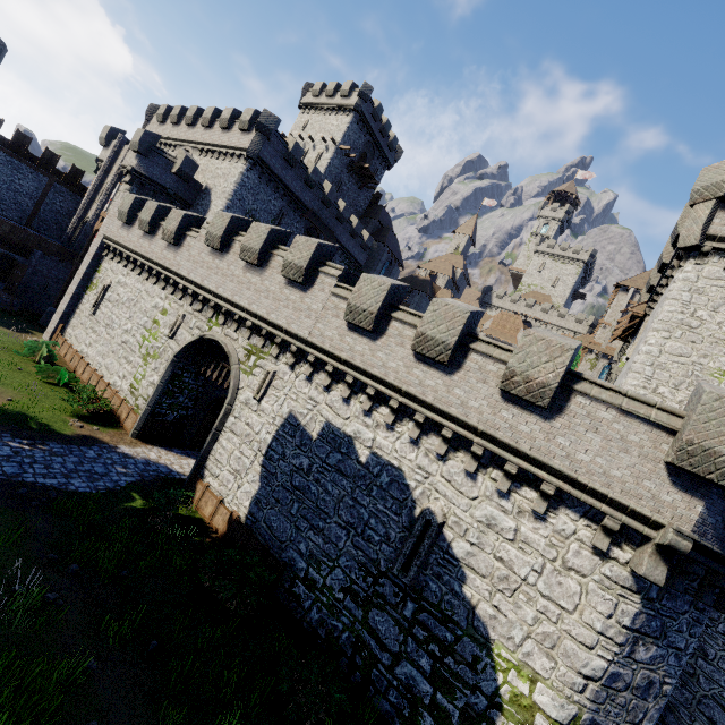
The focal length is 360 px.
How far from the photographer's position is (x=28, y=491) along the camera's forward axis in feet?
38.1

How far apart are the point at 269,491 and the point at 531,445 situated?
9527mm

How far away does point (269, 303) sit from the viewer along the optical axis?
15.7 meters

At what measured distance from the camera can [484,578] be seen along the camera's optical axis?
9984mm

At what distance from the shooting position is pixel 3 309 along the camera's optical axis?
26469 millimetres

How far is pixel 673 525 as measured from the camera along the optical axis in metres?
8.00

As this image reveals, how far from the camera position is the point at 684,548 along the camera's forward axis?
7.90 metres

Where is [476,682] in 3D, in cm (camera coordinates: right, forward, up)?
(298, 948, -837)

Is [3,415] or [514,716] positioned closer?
[514,716]

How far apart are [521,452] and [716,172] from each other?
16.5 m

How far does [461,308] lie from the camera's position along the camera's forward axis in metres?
11.2

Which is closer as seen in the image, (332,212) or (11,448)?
(11,448)

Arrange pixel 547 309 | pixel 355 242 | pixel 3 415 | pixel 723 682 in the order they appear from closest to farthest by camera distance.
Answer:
pixel 723 682 < pixel 3 415 < pixel 355 242 < pixel 547 309

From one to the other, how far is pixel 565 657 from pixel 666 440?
19.0ft

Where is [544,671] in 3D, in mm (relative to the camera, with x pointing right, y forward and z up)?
(4471, 8914, -7591)

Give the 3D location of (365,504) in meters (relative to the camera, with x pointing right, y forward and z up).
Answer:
(0.09, 12.05, -4.72)

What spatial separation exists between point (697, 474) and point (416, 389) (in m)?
6.93

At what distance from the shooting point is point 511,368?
1008 centimetres

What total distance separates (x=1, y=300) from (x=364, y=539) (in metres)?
31.7

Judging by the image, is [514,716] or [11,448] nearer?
[514,716]

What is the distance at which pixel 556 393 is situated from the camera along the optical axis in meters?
9.88

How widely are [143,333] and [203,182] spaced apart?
19.3 m

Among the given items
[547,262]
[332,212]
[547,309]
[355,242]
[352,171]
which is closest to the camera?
[332,212]
